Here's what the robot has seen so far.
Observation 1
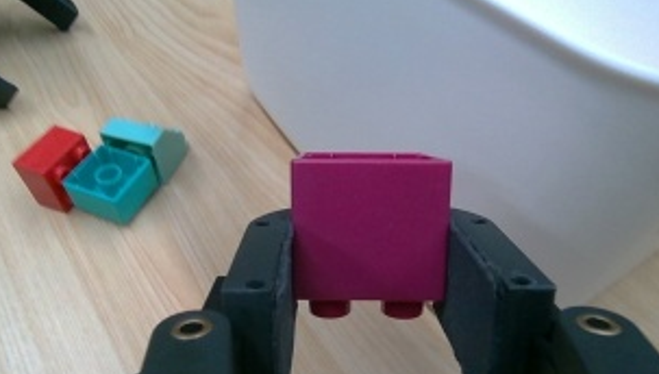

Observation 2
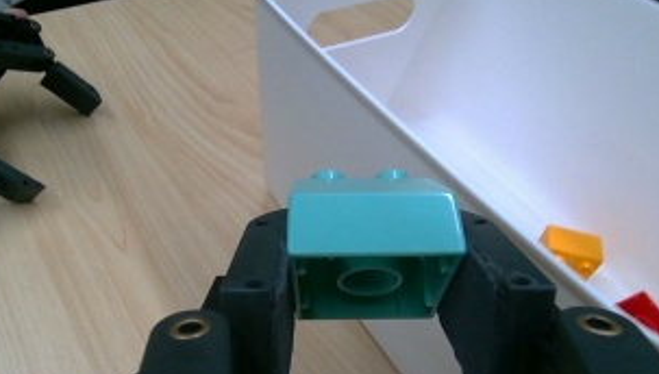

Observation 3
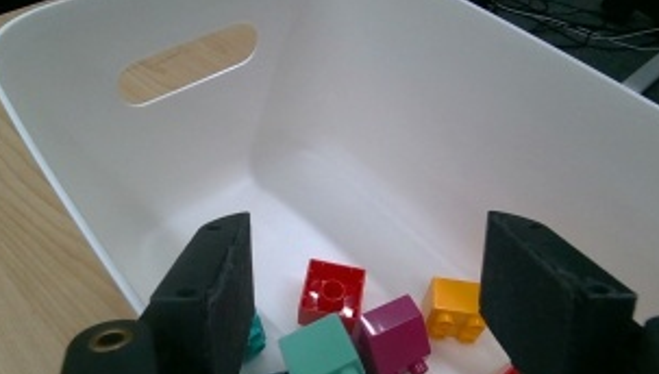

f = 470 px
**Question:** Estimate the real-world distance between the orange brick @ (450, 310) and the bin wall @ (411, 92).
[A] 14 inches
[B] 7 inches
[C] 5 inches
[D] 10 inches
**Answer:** C

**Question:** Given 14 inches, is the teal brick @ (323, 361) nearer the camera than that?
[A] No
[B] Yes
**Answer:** B

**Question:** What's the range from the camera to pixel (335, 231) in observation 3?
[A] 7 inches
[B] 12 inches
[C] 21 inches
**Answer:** B

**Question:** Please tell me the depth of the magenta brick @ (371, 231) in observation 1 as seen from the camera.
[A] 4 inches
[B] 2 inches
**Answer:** A

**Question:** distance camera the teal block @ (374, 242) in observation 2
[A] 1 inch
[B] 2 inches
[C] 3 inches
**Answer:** C

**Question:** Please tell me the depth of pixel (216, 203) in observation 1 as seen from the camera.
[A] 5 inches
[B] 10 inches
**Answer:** B

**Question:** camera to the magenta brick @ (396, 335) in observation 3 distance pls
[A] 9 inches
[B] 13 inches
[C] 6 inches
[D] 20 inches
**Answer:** A

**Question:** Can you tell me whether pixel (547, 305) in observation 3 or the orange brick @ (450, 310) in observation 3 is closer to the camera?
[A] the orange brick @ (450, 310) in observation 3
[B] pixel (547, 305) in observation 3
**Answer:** B

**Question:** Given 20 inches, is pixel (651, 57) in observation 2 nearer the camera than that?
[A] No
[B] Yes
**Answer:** B

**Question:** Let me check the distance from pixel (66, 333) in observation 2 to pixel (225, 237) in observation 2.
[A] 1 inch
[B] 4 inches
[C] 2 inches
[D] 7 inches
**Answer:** B

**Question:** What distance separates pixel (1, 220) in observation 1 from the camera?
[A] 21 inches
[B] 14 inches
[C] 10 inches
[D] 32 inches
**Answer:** C

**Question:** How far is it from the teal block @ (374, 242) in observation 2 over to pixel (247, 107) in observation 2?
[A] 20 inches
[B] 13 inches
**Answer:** B

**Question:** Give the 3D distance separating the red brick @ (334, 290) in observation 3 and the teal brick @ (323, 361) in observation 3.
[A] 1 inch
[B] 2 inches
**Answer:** B

